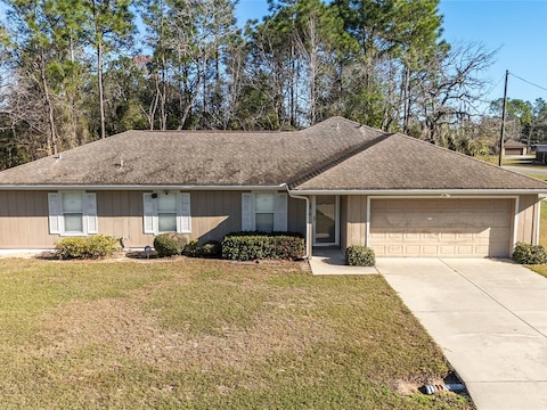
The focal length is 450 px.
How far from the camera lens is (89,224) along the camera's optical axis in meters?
15.6

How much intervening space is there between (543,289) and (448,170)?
493cm

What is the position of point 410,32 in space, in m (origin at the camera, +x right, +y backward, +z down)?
(10.72, -34.88, -13.47)

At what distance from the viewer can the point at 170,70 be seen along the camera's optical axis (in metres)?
36.5

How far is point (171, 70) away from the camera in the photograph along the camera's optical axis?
3648 cm

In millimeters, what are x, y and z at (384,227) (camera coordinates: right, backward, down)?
(3613, -14536, 722)

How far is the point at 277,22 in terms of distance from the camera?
34436 millimetres

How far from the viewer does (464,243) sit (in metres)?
14.6

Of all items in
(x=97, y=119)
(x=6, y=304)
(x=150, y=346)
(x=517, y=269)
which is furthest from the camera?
(x=97, y=119)

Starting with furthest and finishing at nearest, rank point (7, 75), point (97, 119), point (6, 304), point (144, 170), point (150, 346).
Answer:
point (97, 119) > point (7, 75) > point (144, 170) > point (6, 304) > point (150, 346)

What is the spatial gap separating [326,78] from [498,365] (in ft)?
94.7

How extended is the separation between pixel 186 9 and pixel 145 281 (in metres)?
27.0

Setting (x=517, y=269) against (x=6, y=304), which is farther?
(x=517, y=269)

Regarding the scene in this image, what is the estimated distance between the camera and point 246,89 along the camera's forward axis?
36137 millimetres

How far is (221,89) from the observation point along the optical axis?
36679mm

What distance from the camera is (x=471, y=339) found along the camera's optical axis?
27.3ft

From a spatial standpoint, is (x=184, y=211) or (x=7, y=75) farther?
(x=7, y=75)

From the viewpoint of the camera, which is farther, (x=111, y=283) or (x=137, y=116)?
(x=137, y=116)

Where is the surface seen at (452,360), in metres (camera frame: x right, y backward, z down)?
(3.01, -7.49, 2.61)

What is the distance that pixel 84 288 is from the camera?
11.7 m

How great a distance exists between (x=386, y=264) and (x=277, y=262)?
3409 millimetres

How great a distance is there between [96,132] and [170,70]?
8856 millimetres

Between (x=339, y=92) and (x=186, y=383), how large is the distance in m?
29.7
